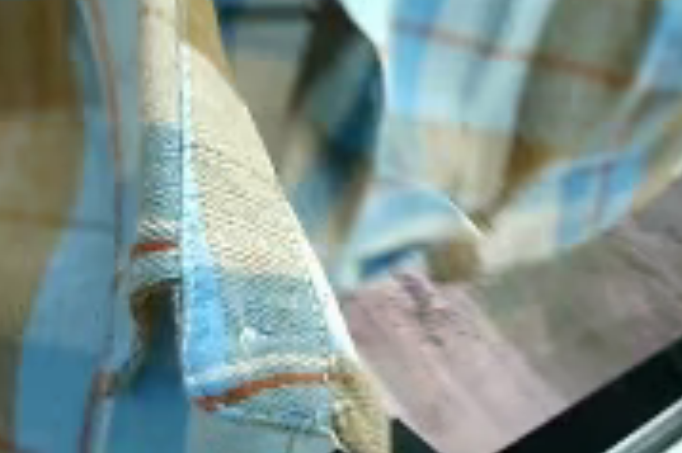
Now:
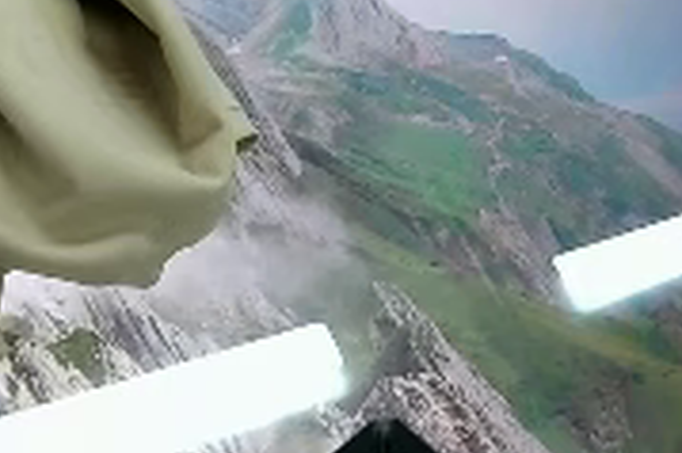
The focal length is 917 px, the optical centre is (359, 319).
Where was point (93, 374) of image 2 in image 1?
out of view
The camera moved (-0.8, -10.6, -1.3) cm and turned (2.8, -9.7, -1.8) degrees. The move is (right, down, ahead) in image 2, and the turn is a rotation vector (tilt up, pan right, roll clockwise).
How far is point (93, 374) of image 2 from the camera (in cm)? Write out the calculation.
In image 1: out of view, so can't triangulate
Estimated depth ≈ 53.4 cm
